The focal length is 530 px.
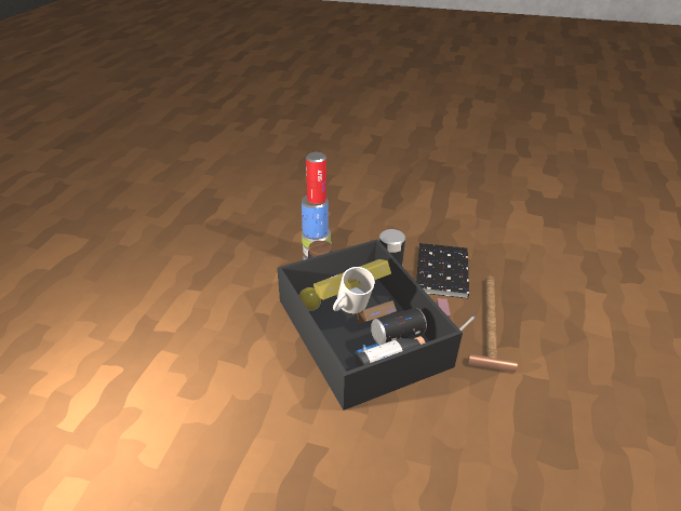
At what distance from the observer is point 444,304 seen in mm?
1402

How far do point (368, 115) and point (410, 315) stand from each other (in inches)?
56.36

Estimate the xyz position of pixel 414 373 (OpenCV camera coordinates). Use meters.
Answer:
(0.171, 0.272, 1.213)

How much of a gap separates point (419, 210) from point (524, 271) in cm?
42.5

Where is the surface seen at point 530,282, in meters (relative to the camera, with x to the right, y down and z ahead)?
(0.544, 0.078, 1.534)

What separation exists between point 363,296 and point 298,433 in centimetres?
34.7

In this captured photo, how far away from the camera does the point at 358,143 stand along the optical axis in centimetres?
223.2

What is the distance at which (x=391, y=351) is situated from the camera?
118.4cm

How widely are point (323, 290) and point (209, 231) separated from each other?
58.8 centimetres

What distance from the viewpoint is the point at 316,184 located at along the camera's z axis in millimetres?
1406

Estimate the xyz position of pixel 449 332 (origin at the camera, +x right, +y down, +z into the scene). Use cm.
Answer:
(25.5, 18.0, 124.1)

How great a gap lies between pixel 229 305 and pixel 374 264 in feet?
1.366

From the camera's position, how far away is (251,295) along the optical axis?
1471 mm

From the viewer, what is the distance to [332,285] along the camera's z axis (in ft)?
4.291

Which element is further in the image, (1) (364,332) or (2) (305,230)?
(2) (305,230)

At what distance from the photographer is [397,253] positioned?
4.967 ft

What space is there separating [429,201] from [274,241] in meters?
0.579

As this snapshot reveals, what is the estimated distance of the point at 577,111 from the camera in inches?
98.64

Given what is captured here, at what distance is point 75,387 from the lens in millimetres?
1207
